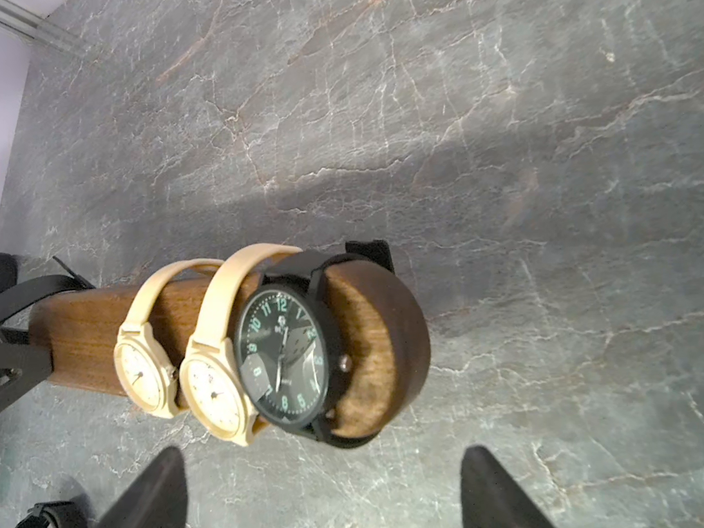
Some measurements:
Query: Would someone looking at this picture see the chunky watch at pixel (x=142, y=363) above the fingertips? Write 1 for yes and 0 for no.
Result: 1
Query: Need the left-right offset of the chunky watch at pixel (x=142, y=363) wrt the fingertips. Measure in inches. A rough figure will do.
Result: left: 3 in
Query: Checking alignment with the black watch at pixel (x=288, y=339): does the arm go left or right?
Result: left
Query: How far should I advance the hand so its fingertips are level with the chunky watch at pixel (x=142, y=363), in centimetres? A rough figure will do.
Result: 7 cm
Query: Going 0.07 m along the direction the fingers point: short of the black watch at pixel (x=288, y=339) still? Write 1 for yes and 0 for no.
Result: 0
